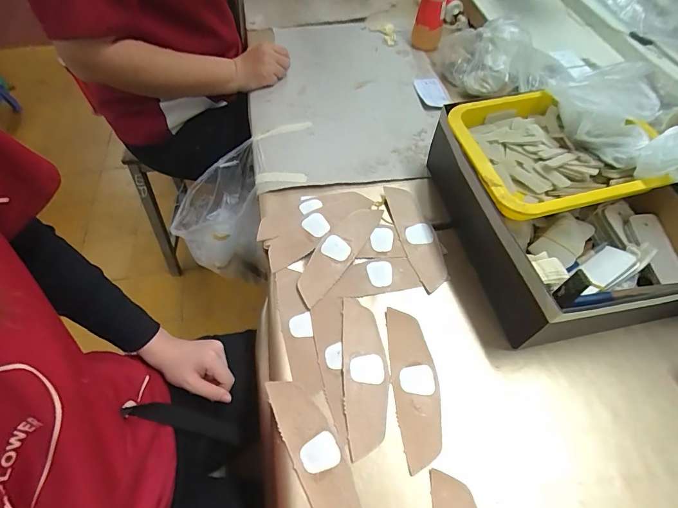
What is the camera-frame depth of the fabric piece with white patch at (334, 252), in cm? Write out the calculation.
Opposite edges: (380, 210), (305, 304)
True size across the view ≈ 17.0 cm
Size in pixels = √((380 − 305)² + (304 − 210)²) = 120 px
Focal length ≈ 370 px
Depth = focal length × true size / size in pixels = 370 × 17.0 / 120 = 52.4 cm
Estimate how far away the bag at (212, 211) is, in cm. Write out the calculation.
Opposite edges: (245, 141), (261, 282)
True size across the view ≈ 27.6 cm
Size in pixels = √((261 − 245)² + (282 − 141)²) = 142 px
Depth = focal length × true size / size in pixels = 370 × 27.6 / 142 = 71.9 cm
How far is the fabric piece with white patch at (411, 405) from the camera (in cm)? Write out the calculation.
Opposite edges: (391, 308), (414, 475)
True size across the view ≈ 19.7 cm
Size in pixels = √((414 − 391)² + (475 − 308)²) = 169 px
Depth = focal length × true size / size in pixels = 370 × 19.7 / 169 = 43.1 cm
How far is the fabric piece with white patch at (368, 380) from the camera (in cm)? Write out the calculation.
Opposite edges: (356, 299), (361, 459)
True size across the view ≈ 18.9 cm
Size in pixels = √((361 − 356)² + (459 − 299)²) = 160 px
Depth = focal length × true size / size in pixels = 370 × 18.9 / 160 = 43.7 cm
